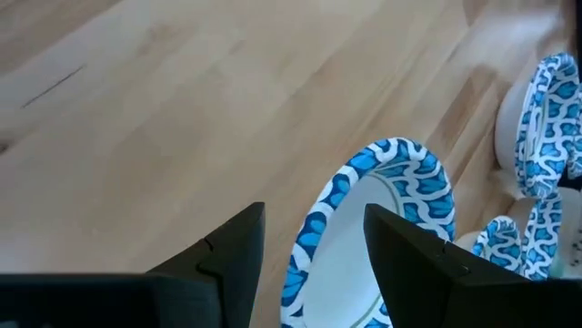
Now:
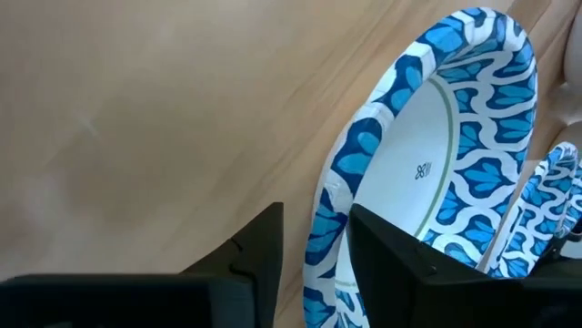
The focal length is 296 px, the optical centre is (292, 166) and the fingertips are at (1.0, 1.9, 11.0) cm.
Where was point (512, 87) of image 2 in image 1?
[429, 180]
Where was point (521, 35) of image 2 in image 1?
[422, 151]
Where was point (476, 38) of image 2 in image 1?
[385, 158]
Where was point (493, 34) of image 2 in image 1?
[398, 153]
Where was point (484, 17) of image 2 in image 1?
[389, 146]
